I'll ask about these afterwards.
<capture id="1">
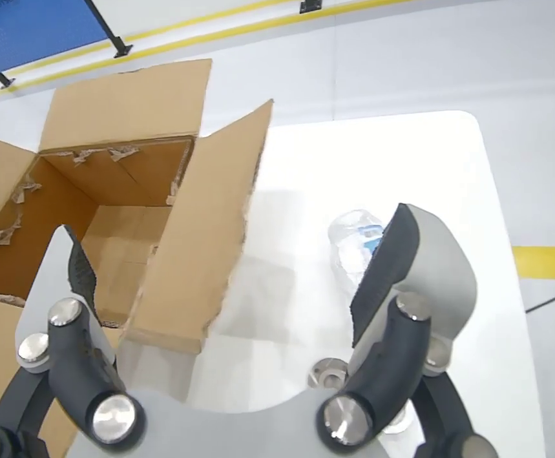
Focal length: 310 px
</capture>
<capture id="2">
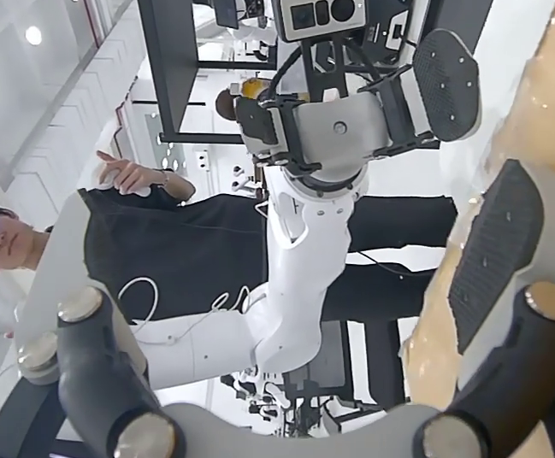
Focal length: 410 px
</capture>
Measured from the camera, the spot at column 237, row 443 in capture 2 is 6.6 centimeters away.
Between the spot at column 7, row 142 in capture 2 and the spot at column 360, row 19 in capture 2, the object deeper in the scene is the spot at column 7, row 142 in capture 2.
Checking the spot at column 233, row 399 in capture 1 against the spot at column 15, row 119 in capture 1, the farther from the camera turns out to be the spot at column 15, row 119 in capture 1.
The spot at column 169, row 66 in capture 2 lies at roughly 76.6 centimeters from the camera.
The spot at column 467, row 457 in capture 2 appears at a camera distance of 5.9 centimeters.
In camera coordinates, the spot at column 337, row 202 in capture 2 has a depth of 37.2 centimeters.
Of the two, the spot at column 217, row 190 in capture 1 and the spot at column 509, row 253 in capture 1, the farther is the spot at column 509, row 253 in capture 1.
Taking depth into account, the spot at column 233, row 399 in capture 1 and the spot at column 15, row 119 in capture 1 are 262.9 centimeters apart.
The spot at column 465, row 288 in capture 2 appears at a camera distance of 9.2 centimeters.
